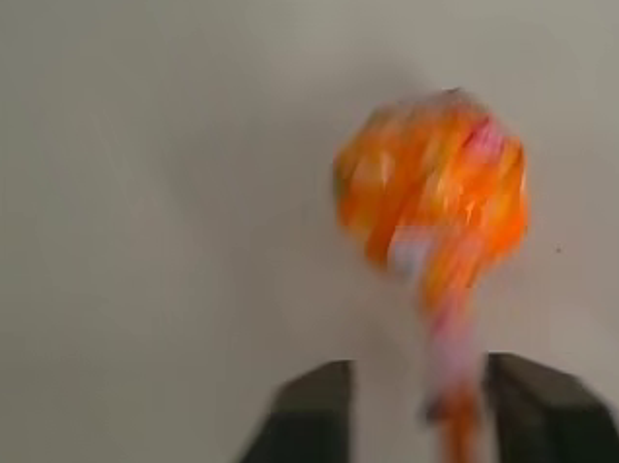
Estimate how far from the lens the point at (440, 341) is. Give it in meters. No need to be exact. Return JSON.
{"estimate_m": 0.10}

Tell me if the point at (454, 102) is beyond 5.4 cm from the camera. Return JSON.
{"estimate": true}

